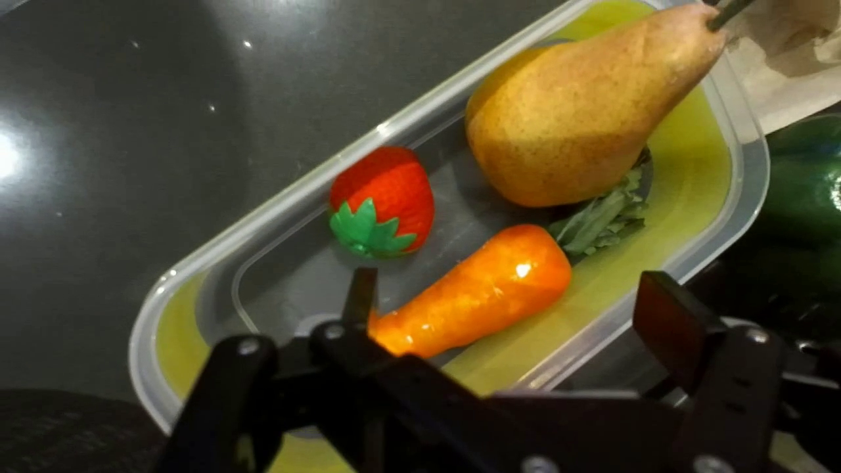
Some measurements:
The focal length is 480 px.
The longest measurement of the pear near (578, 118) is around 8cm.
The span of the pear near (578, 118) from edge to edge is 5cm.
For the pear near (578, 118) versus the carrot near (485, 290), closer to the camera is the pear.
